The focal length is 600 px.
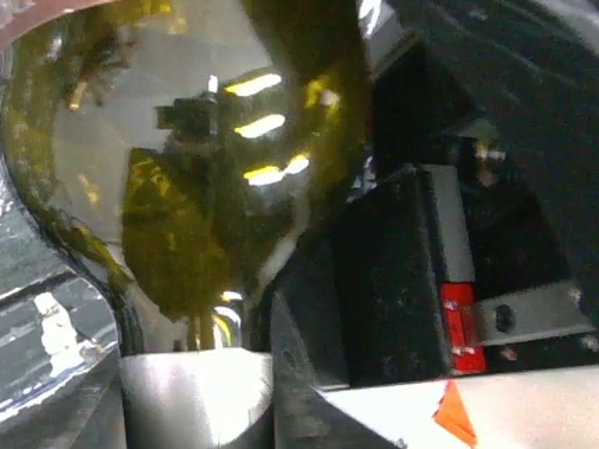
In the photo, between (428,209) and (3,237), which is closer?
(428,209)

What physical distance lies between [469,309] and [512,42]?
0.063m

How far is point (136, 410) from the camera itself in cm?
10.3

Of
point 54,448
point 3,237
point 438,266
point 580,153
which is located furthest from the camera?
point 3,237

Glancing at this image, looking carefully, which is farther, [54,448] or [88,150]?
[88,150]

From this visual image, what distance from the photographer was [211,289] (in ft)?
0.337

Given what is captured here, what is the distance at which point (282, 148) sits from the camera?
103mm

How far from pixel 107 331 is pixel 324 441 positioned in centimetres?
31.6

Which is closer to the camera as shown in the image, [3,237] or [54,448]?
[54,448]

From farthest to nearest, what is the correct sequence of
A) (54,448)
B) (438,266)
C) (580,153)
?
1. (438,266)
2. (580,153)
3. (54,448)

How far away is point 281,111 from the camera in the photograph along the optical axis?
0.336 ft

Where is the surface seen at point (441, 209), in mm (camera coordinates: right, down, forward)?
(32, -3, 144)

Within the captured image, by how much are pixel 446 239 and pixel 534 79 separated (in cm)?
5.3

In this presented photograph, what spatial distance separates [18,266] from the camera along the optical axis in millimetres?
299

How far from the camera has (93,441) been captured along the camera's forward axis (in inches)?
3.45

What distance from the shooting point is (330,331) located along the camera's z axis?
0.524ft

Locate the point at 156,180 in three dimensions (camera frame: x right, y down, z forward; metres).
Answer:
(-0.024, -0.007, 0.099)

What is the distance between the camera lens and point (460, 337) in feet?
0.450

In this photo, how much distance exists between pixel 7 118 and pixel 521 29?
0.086 meters

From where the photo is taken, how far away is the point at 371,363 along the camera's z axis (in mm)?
154

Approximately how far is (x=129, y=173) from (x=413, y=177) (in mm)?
71

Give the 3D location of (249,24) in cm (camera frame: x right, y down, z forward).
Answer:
(-0.9, -3.3, 10.1)
